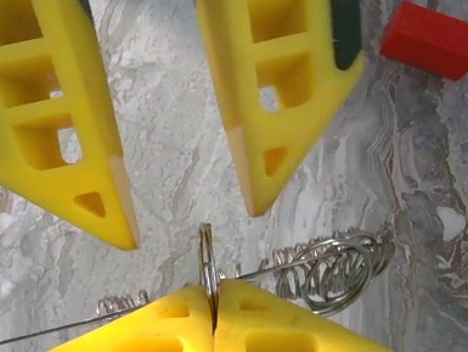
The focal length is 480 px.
**Which direction, left or right, aligns the end effector with the block?
A) left
B) right**
B

